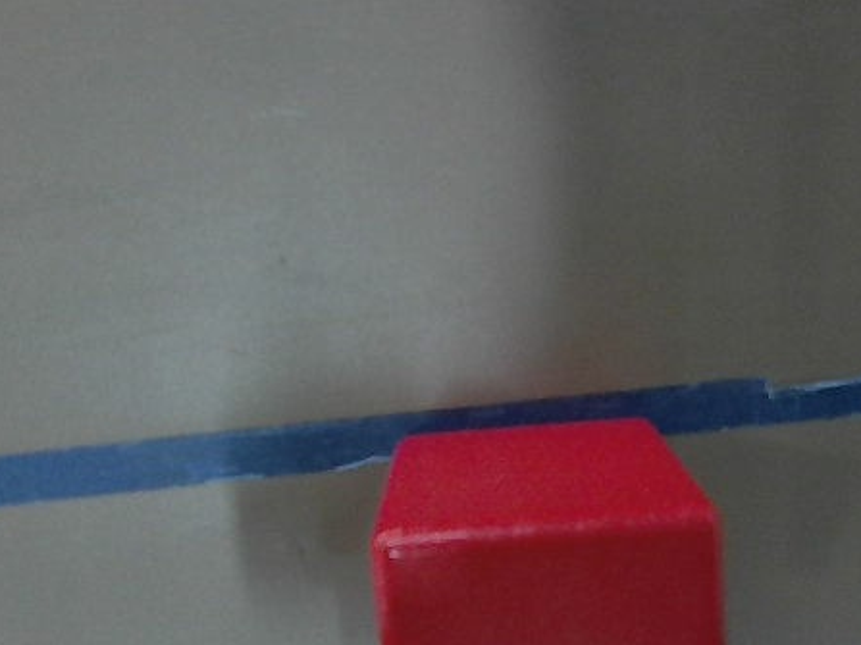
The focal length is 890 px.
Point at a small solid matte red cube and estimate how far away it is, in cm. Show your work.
Position in the image: (551, 622)
Opposite edges: (380, 638), (724, 613)
Size in pixels = √((724 - 380)² + (638 - 613)²) = 345 px
Actual size ≈ 4.9 cm
Distance from the camera = focal length × actual size / size in pixels = 890 × 4.9 / 345 = 12.6 cm
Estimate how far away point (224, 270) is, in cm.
16.3
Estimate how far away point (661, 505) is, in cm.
12.9
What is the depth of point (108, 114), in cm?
15.6
